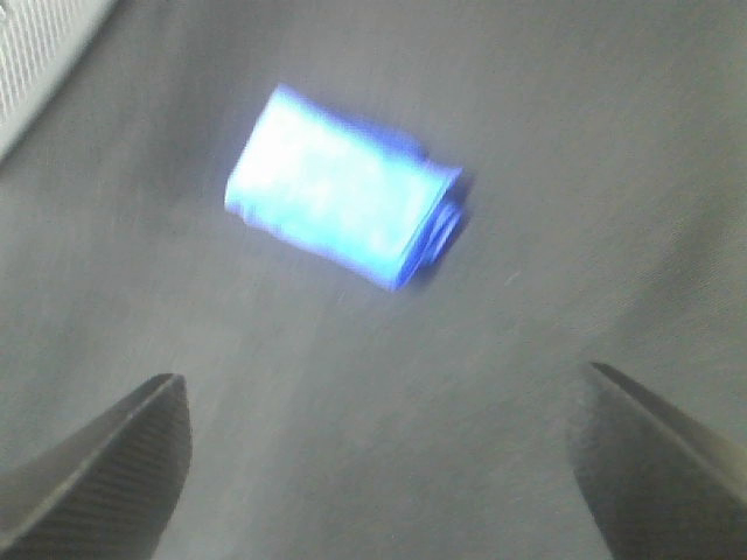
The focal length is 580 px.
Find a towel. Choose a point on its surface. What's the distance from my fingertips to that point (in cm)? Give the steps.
Where the fingertips would meet: pixel (374, 411), depth ≈ 12.0 cm
Towel: pixel (340, 215), depth ≈ 48.3 cm
Forward = object depth − fingertip depth = 48.3 − 12.0 = 36.3 cm
Right of the fingertips ≈ -2.8 cm
Down from the fingertips ≈ -6.8 cm
Straight-line distance = √(forward² + right² + down²) = √(36.3² + (-2.8)² + (-6.8)²) = 37.0 cm
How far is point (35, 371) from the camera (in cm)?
57.2
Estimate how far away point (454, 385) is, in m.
0.463
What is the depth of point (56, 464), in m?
0.083
